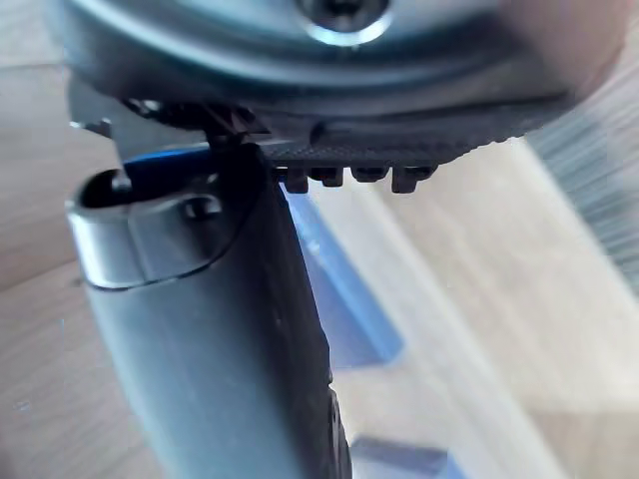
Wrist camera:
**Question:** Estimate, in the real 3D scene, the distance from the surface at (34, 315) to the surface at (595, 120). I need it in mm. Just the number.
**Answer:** 932

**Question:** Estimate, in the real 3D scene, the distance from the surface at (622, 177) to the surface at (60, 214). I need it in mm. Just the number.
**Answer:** 868

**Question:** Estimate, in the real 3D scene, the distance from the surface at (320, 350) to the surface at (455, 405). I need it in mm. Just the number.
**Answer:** 340

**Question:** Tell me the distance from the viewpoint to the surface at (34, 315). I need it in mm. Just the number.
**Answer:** 422

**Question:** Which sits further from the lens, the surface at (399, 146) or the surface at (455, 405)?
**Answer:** surface at (455, 405)

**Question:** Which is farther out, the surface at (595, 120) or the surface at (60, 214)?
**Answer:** surface at (595, 120)

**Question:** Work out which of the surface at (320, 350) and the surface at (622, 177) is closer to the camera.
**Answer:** surface at (320, 350)

